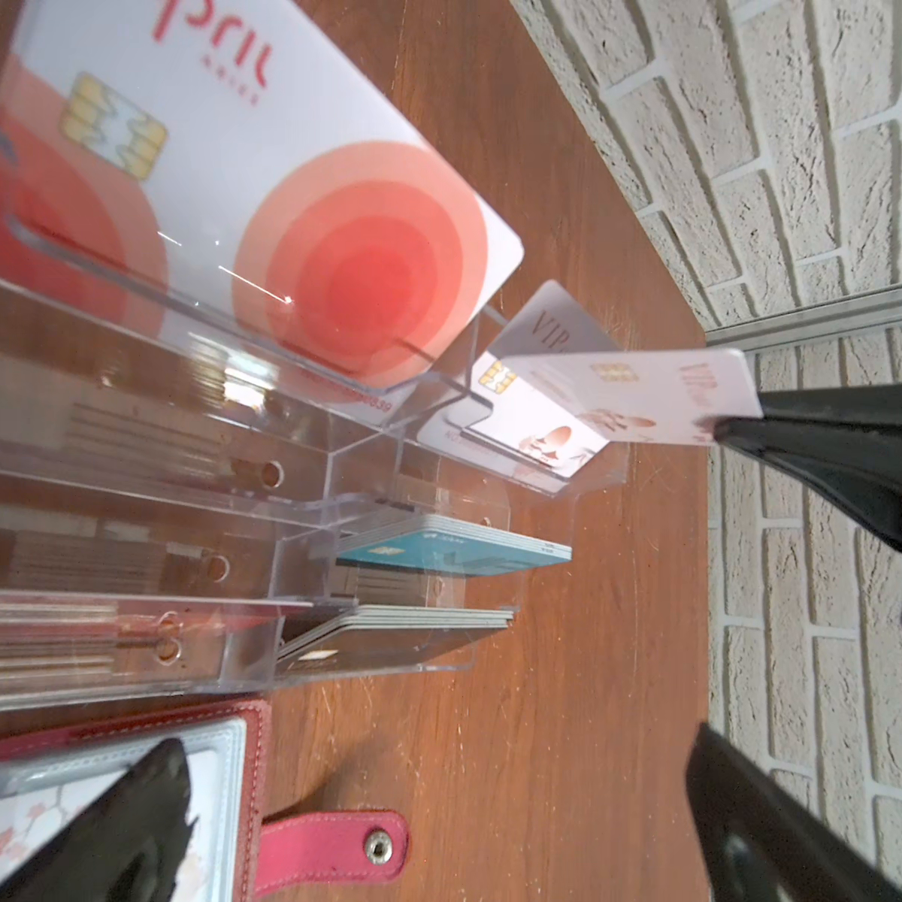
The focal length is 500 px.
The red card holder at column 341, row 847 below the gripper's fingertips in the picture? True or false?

True.

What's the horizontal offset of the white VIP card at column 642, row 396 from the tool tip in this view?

For the white VIP card at column 642, row 396: 5.6 centimeters right.

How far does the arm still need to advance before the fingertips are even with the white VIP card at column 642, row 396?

Roughly 6.7 centimeters.

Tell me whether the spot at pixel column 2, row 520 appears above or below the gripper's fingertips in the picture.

In the picture, the spot at pixel column 2, row 520 is above the gripper's fingertips.

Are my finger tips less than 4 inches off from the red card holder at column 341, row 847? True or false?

False

